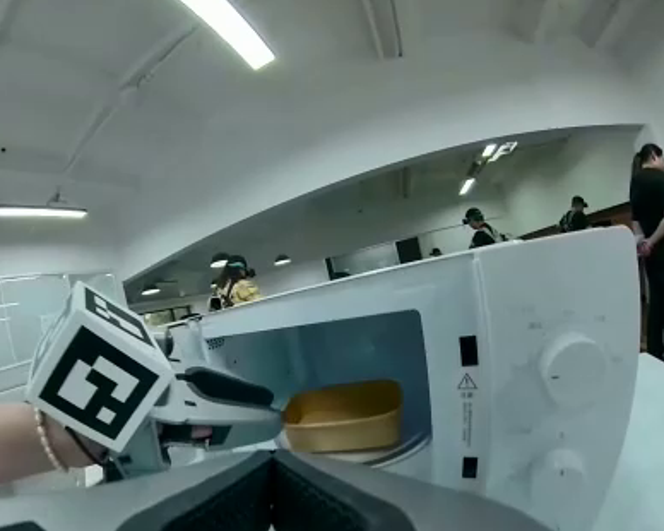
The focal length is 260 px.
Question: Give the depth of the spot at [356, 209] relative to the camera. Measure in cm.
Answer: 465

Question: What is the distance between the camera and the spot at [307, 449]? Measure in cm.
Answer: 28

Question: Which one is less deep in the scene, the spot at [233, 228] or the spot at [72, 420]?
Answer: spot at [72, 420]

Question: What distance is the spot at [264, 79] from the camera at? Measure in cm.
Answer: 288

